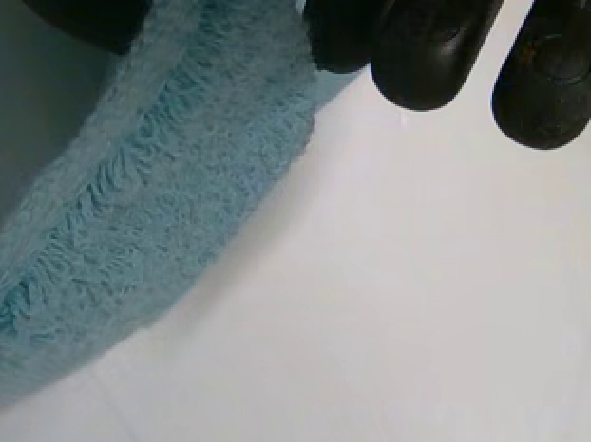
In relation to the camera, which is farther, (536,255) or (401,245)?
(536,255)

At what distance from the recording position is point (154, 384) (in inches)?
7.05

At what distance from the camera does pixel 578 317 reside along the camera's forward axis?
0.375 metres

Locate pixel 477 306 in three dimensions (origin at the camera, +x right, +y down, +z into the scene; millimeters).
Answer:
(72, 33, 300)

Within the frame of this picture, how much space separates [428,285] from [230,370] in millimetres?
105

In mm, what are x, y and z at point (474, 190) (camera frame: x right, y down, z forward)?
(79, -14, 330)

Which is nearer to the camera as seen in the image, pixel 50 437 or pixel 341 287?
pixel 50 437

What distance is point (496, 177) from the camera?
0.355 m

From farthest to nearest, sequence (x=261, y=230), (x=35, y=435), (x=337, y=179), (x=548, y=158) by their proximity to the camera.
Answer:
1. (x=548, y=158)
2. (x=337, y=179)
3. (x=261, y=230)
4. (x=35, y=435)

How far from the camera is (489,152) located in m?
0.356

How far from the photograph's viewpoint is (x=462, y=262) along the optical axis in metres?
0.302

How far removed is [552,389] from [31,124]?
24.8 cm

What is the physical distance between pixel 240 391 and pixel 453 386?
101 millimetres

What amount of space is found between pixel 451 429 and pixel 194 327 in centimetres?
11.2

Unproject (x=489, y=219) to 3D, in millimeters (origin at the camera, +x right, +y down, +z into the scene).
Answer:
(86, -1, 333)

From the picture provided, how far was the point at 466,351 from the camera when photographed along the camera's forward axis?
0.283 metres

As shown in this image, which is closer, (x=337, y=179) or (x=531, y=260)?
(x=337, y=179)

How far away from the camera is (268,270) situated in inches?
8.60

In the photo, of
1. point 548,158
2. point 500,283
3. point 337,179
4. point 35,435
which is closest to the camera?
point 35,435

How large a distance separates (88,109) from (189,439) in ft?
0.276

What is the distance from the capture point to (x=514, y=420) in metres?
0.294

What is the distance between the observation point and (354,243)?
0.252m

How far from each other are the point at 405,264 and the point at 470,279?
0.045 m
